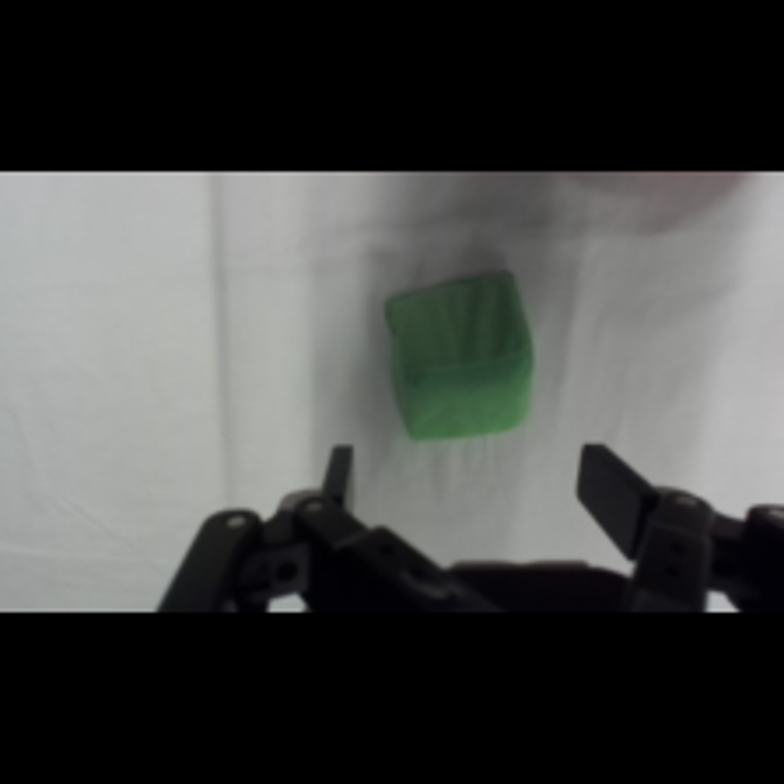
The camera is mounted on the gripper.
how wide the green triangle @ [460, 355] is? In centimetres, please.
7.9 centimetres
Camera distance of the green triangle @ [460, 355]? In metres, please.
0.240 metres
